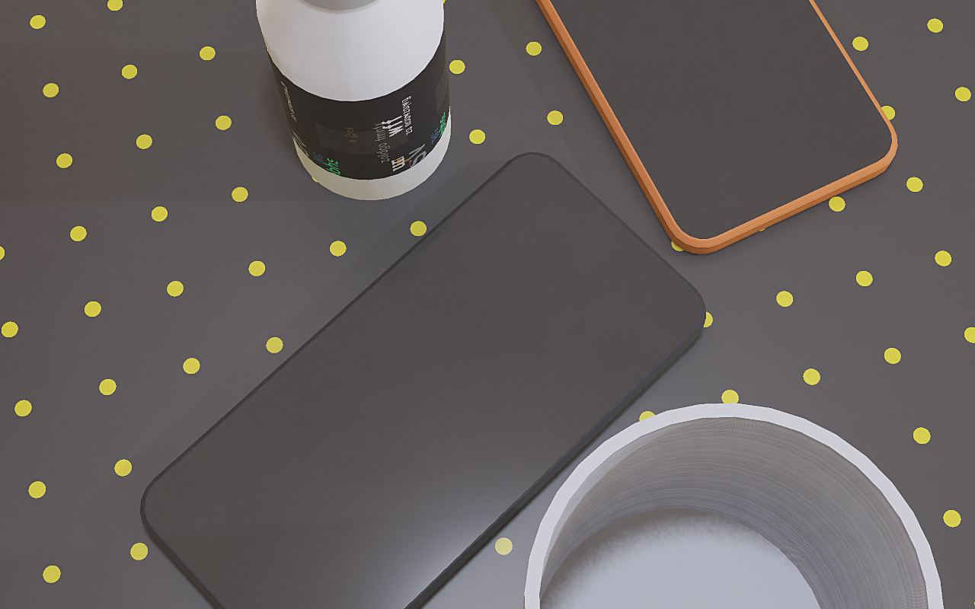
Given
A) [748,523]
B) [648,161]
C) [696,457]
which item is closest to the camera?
[696,457]

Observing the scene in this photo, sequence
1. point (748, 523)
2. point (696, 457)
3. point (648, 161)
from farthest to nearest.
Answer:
point (648, 161) > point (748, 523) > point (696, 457)

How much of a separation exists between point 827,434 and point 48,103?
25.9cm

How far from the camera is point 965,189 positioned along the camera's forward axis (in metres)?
0.452

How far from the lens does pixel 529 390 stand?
1.392 feet

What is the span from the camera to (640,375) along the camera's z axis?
42.5 centimetres

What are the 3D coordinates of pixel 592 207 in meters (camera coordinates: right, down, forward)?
(0.030, -0.028, 0.442)

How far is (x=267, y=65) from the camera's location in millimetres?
466

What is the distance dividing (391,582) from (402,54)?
0.137m

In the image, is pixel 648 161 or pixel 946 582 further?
pixel 648 161

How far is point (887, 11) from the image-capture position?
47.1cm

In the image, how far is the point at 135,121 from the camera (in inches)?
18.13

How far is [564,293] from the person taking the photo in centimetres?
43.3

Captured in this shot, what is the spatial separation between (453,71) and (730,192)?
3.57 inches

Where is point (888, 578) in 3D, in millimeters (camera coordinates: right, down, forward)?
(88, 60, 341)

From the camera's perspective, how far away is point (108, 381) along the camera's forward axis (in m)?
0.434

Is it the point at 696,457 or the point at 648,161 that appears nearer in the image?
the point at 696,457

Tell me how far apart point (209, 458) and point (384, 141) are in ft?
0.320

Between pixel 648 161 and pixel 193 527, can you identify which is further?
pixel 648 161

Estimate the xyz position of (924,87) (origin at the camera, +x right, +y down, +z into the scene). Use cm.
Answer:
(13.0, -6.5, 46.2)

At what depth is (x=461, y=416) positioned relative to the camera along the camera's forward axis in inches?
16.61

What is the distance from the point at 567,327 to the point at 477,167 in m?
0.059

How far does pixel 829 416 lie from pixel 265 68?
7.63 inches
